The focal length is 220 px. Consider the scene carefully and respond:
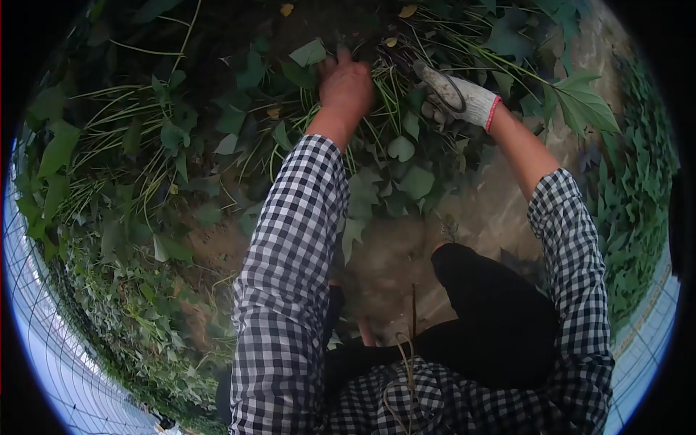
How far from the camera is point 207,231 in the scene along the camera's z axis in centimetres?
48.0

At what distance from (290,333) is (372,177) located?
29.7 centimetres

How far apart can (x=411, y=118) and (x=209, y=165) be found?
0.420 metres

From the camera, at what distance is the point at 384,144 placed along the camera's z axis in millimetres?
389

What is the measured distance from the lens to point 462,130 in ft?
1.112

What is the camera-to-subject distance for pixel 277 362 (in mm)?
153

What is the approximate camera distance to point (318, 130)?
25.7 cm

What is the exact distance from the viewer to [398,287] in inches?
25.24

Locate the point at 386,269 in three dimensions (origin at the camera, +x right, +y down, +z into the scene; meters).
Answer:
(0.116, 0.123, 0.614)

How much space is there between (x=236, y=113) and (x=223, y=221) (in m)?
0.274

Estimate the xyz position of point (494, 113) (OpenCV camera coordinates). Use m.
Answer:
(0.204, -0.155, 0.226)

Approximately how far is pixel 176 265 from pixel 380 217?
2.006ft

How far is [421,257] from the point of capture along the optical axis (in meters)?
0.596

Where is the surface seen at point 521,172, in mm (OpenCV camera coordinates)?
(227, -69, 215)

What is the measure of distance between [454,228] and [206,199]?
0.585 meters

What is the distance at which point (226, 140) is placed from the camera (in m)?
0.305

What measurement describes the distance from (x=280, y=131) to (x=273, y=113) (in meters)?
0.084

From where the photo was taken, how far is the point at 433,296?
26.12 inches
